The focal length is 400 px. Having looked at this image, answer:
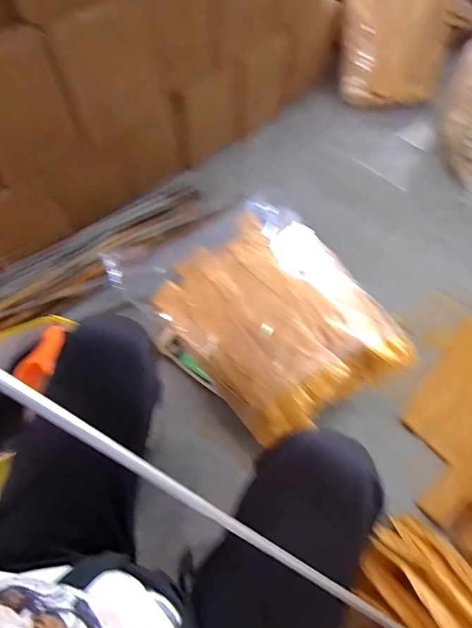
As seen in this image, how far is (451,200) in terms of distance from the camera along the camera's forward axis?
1092mm

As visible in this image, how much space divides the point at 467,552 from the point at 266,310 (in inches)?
21.51

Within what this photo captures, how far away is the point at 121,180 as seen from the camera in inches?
41.78

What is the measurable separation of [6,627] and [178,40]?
100.7 centimetres

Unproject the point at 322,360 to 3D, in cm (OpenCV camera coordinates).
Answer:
(13.4, 7.4, 63.4)

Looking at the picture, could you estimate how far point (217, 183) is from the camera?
3.496ft

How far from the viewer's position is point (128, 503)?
0.45 metres

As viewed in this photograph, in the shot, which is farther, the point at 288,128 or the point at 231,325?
the point at 288,128

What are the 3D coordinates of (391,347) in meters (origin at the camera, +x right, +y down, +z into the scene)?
(0.257, 0.057, 0.676)

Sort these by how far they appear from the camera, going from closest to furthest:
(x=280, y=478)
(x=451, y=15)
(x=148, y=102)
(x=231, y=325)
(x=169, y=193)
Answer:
(x=280, y=478), (x=231, y=325), (x=148, y=102), (x=169, y=193), (x=451, y=15)

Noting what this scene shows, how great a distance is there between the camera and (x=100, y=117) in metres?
0.88

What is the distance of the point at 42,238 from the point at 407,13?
116.0 centimetres

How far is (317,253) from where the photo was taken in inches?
30.56

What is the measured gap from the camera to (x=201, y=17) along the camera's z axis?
88.1 centimetres

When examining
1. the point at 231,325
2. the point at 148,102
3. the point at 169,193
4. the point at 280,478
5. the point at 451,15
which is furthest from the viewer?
the point at 451,15

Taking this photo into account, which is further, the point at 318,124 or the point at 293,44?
the point at 318,124

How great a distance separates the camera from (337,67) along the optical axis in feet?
4.11

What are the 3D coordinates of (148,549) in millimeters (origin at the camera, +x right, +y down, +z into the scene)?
(-160, 430, 712)

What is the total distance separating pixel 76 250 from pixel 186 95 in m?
0.46

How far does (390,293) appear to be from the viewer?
3.069 ft

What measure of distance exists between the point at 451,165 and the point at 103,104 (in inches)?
35.07

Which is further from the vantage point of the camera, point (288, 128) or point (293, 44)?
point (288, 128)

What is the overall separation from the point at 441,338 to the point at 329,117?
2.675ft
